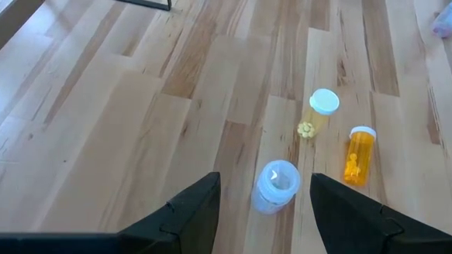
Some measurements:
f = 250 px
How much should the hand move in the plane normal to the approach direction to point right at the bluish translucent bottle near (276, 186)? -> 1.3 centimeters right, 4.8 centimeters down.
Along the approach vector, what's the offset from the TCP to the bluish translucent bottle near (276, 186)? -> Approx. 8.2 centimeters.
